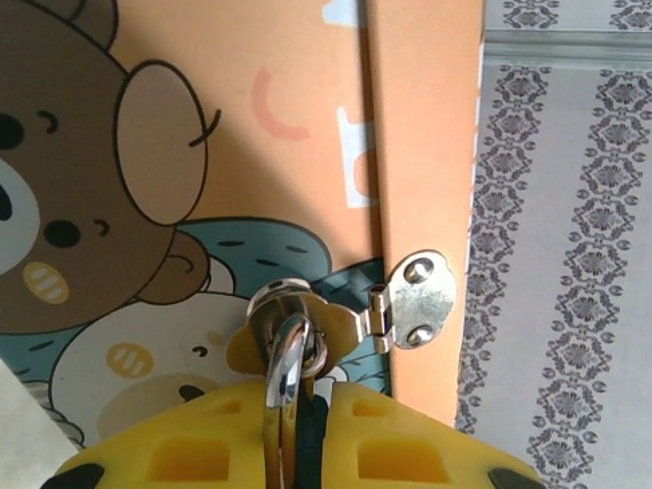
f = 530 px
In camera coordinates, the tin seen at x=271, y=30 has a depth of 5.9 cm.
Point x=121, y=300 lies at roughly 8.4 cm from the camera.
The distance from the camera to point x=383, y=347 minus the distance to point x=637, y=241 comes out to -59.4 cm.
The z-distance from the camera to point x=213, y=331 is 8.9 cm.
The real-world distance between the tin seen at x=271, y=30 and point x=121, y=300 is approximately 5.0 cm.
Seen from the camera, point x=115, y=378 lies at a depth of 9.6 cm.
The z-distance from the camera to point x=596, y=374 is 66.4 cm.
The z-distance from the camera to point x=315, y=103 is 6.5 cm.
